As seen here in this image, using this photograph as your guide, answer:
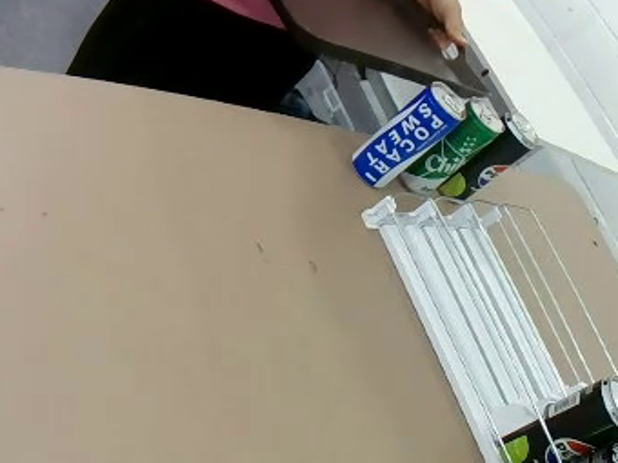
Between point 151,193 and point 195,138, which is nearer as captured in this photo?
point 151,193

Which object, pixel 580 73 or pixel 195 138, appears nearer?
pixel 195 138

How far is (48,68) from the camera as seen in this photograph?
178.3 centimetres

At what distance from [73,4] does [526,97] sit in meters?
1.469

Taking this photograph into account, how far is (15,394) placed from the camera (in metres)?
0.368

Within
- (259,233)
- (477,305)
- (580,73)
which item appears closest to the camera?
(259,233)

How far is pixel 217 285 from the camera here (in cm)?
51.7

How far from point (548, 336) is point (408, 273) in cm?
26.3

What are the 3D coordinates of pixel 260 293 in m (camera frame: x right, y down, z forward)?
(-0.040, 0.050, 0.542)

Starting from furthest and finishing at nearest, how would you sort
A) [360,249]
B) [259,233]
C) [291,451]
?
1. [360,249]
2. [259,233]
3. [291,451]

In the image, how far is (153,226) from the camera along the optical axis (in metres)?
0.511

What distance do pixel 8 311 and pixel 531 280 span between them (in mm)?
693

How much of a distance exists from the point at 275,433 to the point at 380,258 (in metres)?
0.260

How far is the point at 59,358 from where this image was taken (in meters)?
0.400

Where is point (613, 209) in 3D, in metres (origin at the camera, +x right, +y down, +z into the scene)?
(1.014, -0.097, 2.045)

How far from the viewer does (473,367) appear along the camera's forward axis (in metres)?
0.658

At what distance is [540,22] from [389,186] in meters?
1.854

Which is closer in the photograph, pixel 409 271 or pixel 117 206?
pixel 117 206

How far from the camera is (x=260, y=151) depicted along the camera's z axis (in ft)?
2.136

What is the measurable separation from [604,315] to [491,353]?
390mm

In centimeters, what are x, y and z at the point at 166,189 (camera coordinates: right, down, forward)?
(-11.9, -3.7, 54.2)

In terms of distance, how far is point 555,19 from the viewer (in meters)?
2.242

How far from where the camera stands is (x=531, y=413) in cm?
67.7
